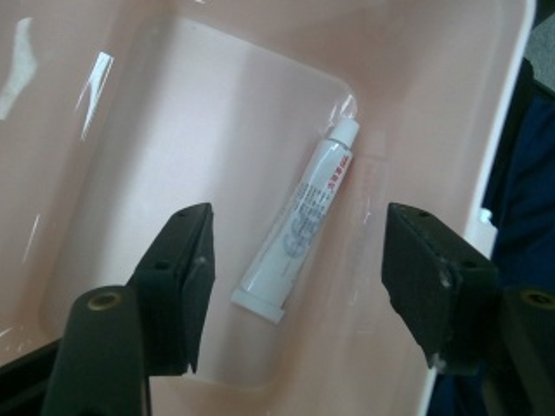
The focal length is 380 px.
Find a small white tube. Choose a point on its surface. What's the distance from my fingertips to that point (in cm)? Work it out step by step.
Where the fingertips would meet: at (295, 233), depth ≈ 11.4 cm
Small white tube: at (321, 179), depth ≈ 22.4 cm
Forward = object depth − fingertip depth = 22.4 − 11.4 = 11.0 cm
Right of the fingertips ≈ 2.5 cm
Down from the fingertips ≈ -2.5 cm
Straight-line distance = √(forward² + right² + down²) = √(11.0² + 2.5² + (-2.5)²) = 11.6 cm
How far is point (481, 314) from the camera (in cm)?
7.1
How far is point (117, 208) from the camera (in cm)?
21.7
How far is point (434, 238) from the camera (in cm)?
8.2
